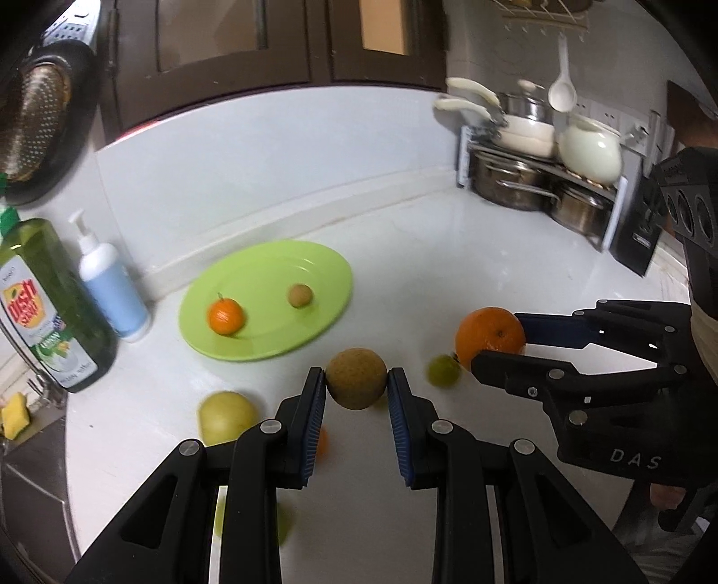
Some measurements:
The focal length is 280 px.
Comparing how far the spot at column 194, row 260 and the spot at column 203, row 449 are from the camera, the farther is the spot at column 194, row 260.
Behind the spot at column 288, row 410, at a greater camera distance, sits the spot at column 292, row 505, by 0.062m.
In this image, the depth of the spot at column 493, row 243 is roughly 0.415m.
